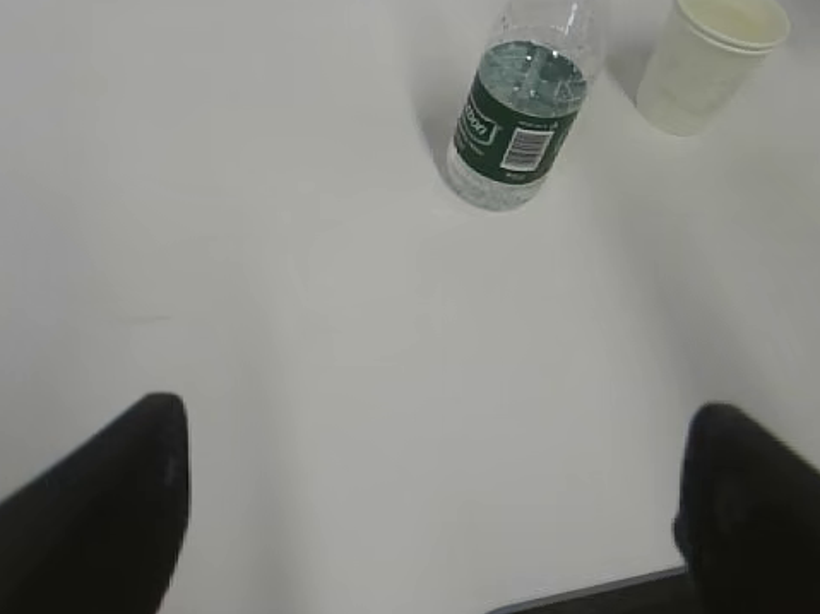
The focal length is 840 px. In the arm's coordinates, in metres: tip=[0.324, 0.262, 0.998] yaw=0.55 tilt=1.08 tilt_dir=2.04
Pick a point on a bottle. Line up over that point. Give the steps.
Bottle: at (541, 60)
Going straight down, the gripper lands: below the picture
Offset right in the picture ≈ 0.074 m
Offset up in the picture ≈ 0.271 m
Picture right, in the arm's axes = (cos(yaw), sin(yaw)) = (cos(0.55), sin(0.55)) = (0.853, 0.523)
Picture up, in the arm's axes = (-sin(yaw), cos(yaw)) = (-0.523, 0.853)
Move = offset right × picture right + offset up × picture up = 0.074 × (0.853, 0.523) + 0.271 × (-0.523, 0.853) = (-0.079, 0.270) m
New position = tip + move = (0.324, 0.262) + (-0.079, 0.270) = (0.245, 0.532) m
Length of the move = √((-0.079)² + 0.270²) = 0.281 m
Lined up already (within 0.02 m)? 0.281 ≥ 0.02, so no
